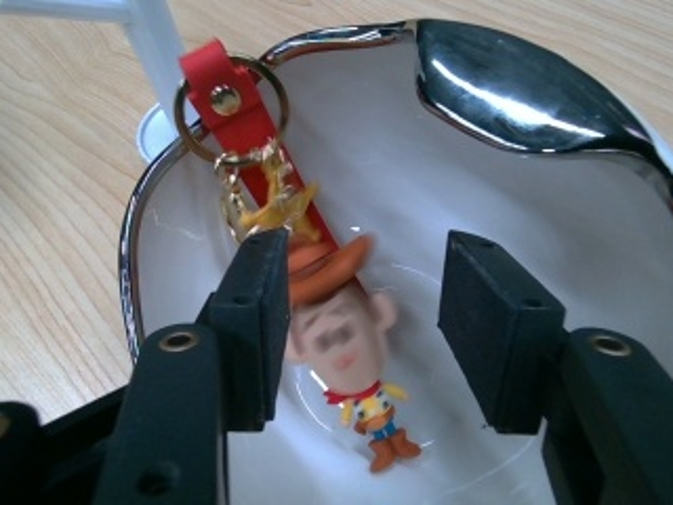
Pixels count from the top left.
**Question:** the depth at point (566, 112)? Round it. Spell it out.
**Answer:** Eight centimetres

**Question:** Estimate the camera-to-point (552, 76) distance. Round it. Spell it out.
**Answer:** Eight centimetres

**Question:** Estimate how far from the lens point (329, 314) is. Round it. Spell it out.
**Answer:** Thirteen centimetres

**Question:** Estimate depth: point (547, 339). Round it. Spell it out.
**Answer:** Seven centimetres

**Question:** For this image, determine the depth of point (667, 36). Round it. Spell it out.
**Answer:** Twenty-five centimetres

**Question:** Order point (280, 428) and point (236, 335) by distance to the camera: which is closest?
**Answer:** Point (236, 335)

